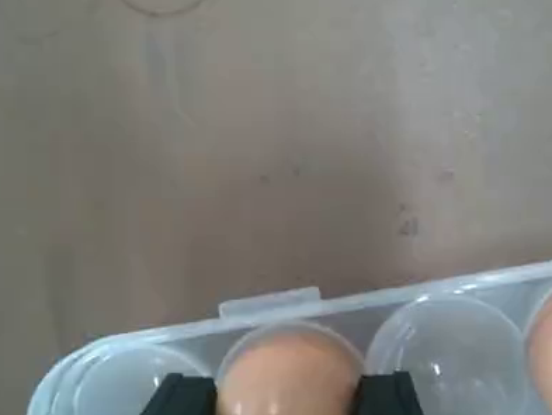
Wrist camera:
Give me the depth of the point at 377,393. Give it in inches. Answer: 4.8 inches
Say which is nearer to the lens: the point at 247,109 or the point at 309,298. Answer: the point at 309,298
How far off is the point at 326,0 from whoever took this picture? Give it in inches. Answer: 7.3 inches
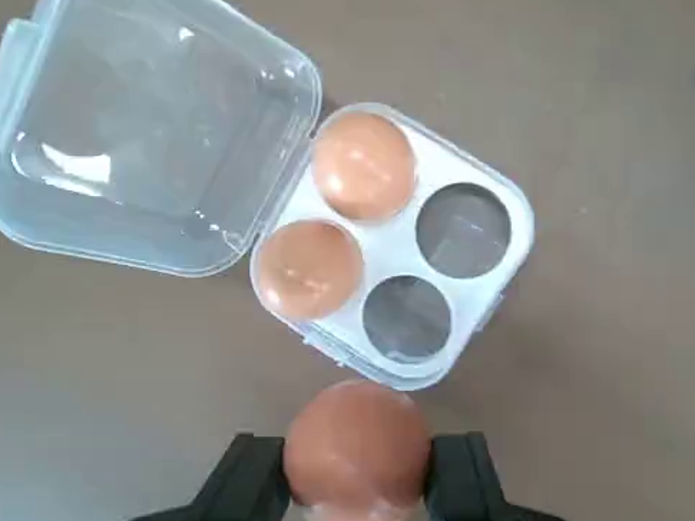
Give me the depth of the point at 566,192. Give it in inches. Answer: 9.8 inches
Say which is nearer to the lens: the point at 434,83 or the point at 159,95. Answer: the point at 159,95
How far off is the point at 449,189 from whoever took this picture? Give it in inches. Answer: 9.4 inches
